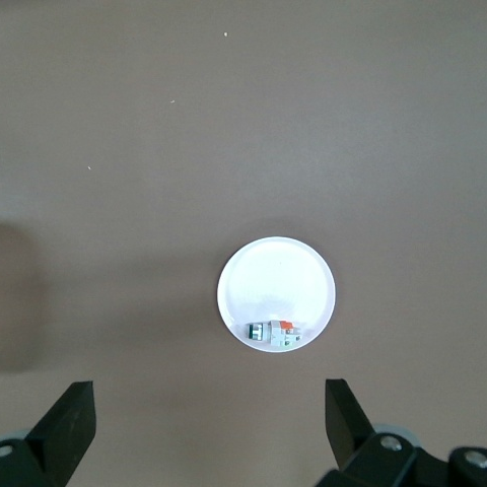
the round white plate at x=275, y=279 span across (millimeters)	186
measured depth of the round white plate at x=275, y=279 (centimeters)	62.6
